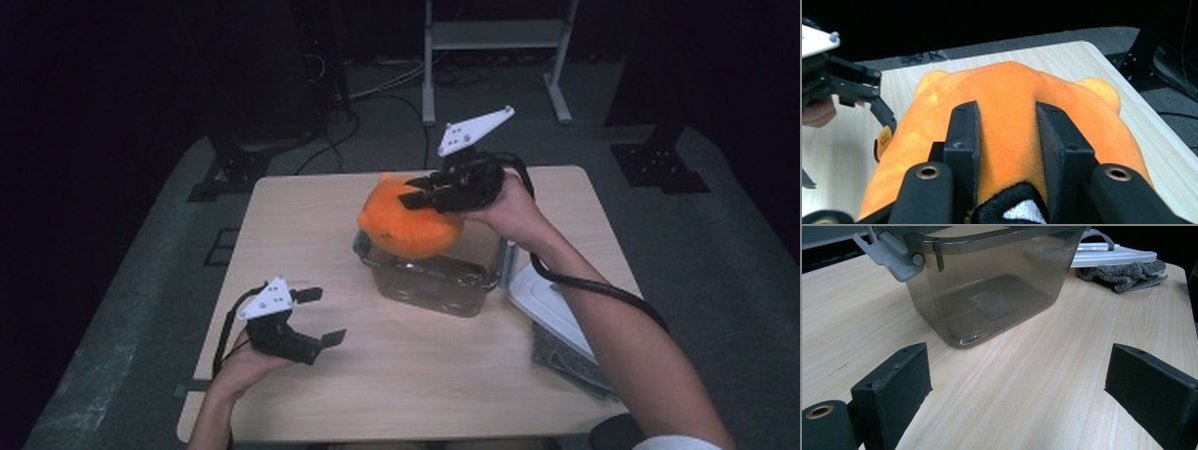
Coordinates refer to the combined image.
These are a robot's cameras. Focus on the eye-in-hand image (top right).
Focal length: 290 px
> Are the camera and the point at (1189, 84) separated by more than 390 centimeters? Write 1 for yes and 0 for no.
0
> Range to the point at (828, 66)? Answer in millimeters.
Around 285 millimeters
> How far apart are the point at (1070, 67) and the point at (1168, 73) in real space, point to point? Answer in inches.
Around 50.8 inches
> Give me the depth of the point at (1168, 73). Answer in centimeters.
Around 160.7 centimeters
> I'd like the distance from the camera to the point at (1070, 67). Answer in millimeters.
Around 564 millimeters
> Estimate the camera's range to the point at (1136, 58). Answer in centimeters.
Around 158.4 centimeters
